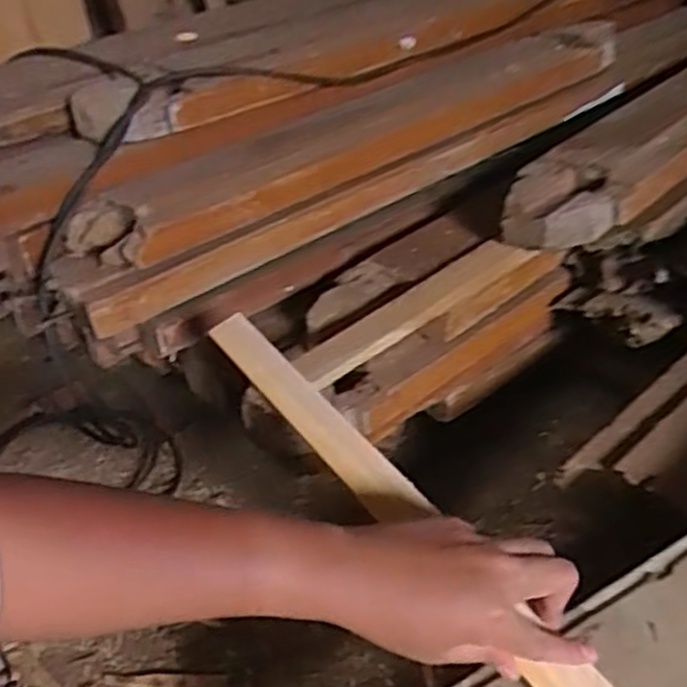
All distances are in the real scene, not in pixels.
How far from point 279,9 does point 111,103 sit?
0.964 feet

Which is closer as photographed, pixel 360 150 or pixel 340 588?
pixel 340 588

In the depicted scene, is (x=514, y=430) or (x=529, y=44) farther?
(x=529, y=44)

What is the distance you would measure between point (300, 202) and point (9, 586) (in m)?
0.525

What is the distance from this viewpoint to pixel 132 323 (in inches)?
29.19

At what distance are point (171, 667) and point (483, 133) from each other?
70.2cm

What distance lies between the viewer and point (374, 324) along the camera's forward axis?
0.719 metres

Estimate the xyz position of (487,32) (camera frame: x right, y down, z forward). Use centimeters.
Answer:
(18.9, -41.1, 107.9)

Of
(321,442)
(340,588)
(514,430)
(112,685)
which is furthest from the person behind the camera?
(514,430)

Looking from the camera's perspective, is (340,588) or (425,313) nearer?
(340,588)

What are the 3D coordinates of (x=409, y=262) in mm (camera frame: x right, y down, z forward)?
(68, -85, 841)

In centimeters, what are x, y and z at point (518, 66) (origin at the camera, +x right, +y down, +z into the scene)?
(21.5, -34.1, 100.2)

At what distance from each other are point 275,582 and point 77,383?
67.9 cm

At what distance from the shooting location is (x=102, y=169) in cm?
79.7

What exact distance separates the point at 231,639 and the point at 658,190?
0.645 m

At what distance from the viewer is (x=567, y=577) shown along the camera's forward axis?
480 millimetres

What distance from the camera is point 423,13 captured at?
1.045 meters

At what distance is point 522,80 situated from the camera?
39.32 inches

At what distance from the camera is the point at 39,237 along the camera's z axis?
0.789 meters

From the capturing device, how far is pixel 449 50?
3.421ft

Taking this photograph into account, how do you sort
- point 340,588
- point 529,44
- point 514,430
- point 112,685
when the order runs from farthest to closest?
point 529,44 → point 514,430 → point 112,685 → point 340,588

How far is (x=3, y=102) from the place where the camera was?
88.1 centimetres

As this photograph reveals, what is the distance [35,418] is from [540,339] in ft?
2.219
